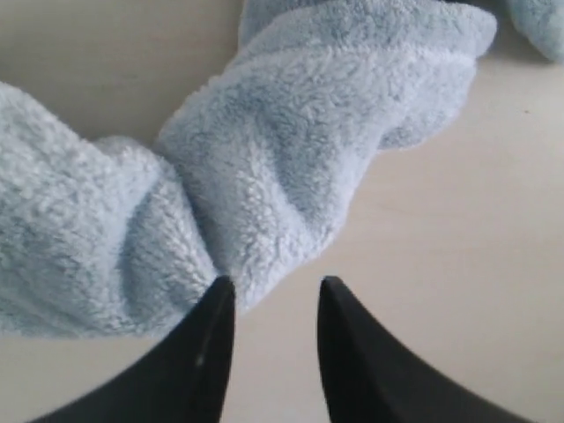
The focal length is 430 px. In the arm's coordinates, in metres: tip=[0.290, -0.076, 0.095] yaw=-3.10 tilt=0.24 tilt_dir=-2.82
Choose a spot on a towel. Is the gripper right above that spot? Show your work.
Towel: at (291, 150)
Going straight down, the gripper lands at: (252, 248)
Offset right in the picture ≈ 0.014 m
Offset up in the picture ≈ 0.035 m
Picture right, in the arm's axes = (cos(yaw), sin(yaw)) = (cos(-3.10), sin(-3.10)) = (-0.999, -0.042)
Picture up, in the arm's axes = (-sin(yaw), cos(yaw)) = (0.042, -0.999)
Move = offset right × picture right + offset up × picture up = 0.014 × (-0.999, -0.042) + 0.035 × (0.042, -0.999) = (-0.013, -0.036) m
Target = tip + move = (0.290, -0.076) + (-0.013, -0.036) = (0.277, -0.112) m
Length of the move = √((-0.013)² + (-0.036)²) = 0.038 m
Lined up (within 0.02 m)? 0.038 ≥ 0.02, so no
